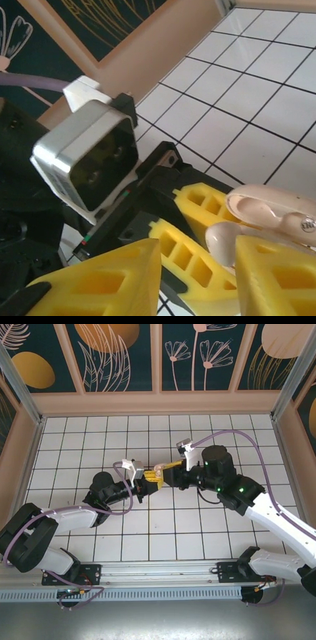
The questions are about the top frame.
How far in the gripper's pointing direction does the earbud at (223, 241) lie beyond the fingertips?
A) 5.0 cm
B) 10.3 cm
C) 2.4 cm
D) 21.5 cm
C)
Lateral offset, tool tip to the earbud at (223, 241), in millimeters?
12 mm to the right
